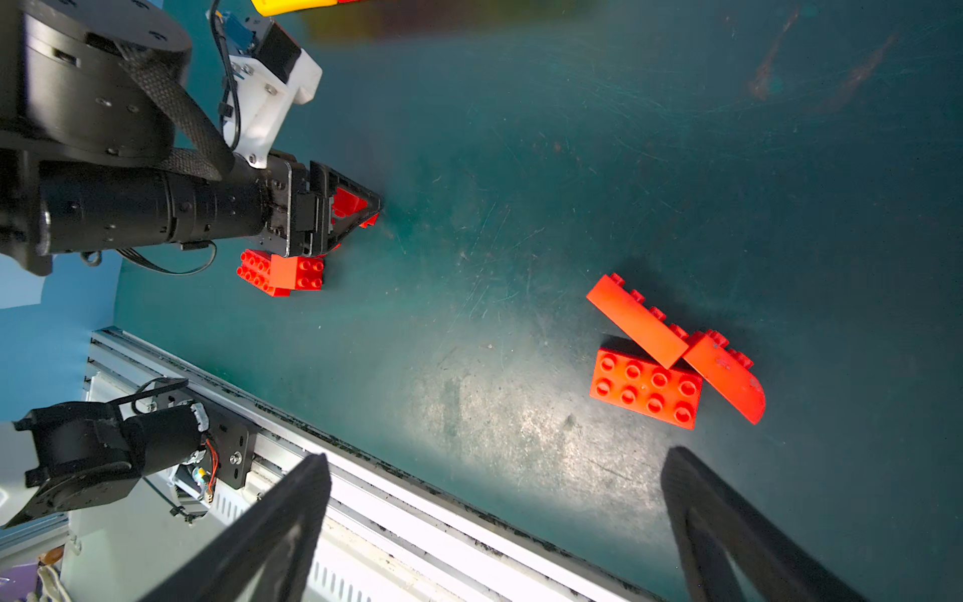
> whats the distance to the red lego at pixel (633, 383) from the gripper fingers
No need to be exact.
Roughly 17cm
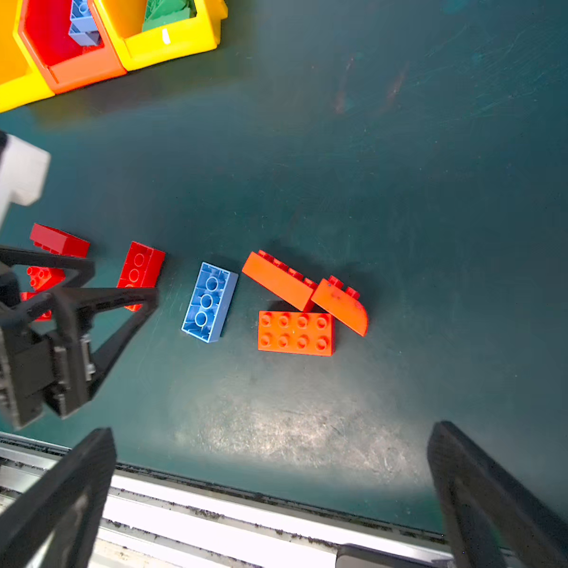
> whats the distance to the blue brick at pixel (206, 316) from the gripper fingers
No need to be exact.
Roughly 21cm
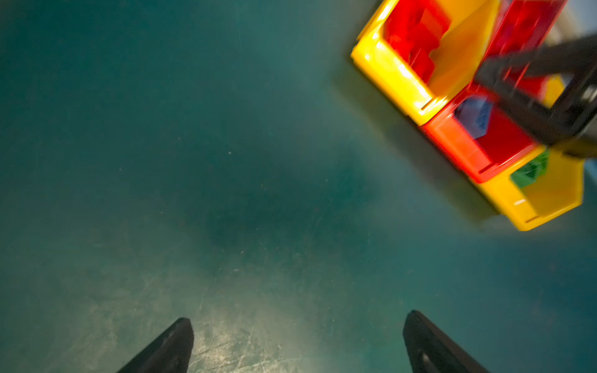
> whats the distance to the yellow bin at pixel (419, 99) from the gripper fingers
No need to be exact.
Roughly 26cm
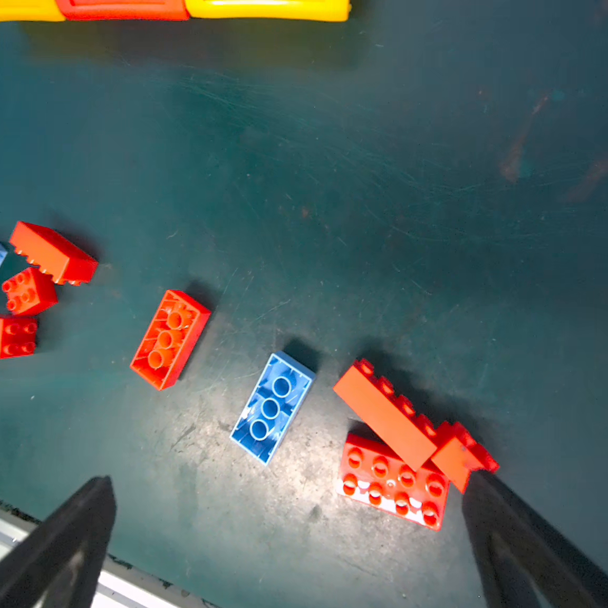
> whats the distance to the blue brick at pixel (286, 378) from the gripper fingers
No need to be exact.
Roughly 14cm
